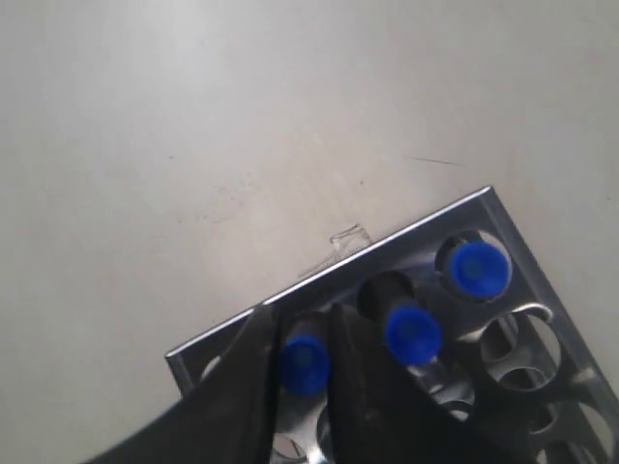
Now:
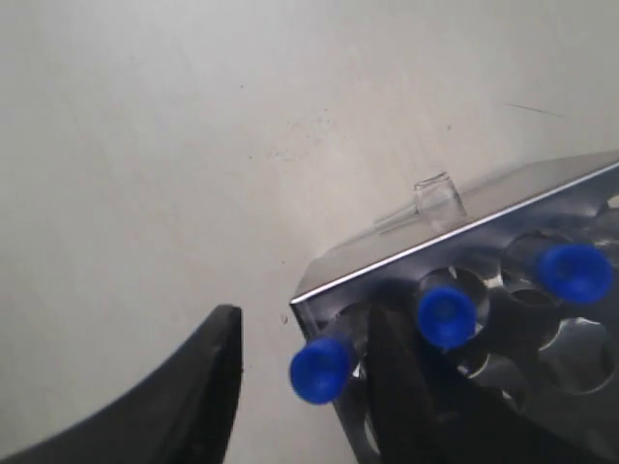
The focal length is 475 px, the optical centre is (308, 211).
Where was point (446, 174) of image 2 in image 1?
[359, 226]
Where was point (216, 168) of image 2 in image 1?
[148, 234]
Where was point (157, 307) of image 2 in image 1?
[94, 373]
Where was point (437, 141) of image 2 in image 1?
[352, 196]
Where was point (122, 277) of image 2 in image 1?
[61, 345]
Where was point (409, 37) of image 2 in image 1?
[320, 103]
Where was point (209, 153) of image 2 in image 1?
[142, 220]
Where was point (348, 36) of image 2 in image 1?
[265, 106]
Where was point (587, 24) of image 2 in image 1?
[481, 80]
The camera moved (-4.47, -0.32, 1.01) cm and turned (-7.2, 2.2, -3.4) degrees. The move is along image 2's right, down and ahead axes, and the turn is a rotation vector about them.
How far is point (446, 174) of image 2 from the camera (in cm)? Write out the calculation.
Same point in image 1: (359, 226)
Lens distortion: small
Corrected for the turn = (359, 226) rotated by (7.2, -2.2, 3.4) degrees = (342, 169)
Disparity in x = 342 − 446 = -104 px
Pixels from centre = 342 − 308 = 34 px
Depth = (focal length × move right − pixels from centre × move ahead) / disparity = (475 × (-4.47) − 34 × 1.01) / (-104) = (-2123.25 − 34.34) / (-104) = -2157.59 / (-104) = 20.7 cm
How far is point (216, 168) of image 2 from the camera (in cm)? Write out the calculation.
Same point in image 1: (148, 234)
Lens distortion: small
Corrected for the turn = (148, 234) rotated by (7.2, -2.2, 3.4) degrees = (128, 164)
Disparity in x = 128 − 216 = -88 px
Pixels from centre = 128 − 308 = -180 px
Depth = (focal length × move right − pixels from centre × move ahead) / disparity = (475 × (-4.47) − (-180) × 1.01) / (-88) = (-2123.25 − (-181.8)) / (-88) = -1941.45 / (-88) = 22.1 cm
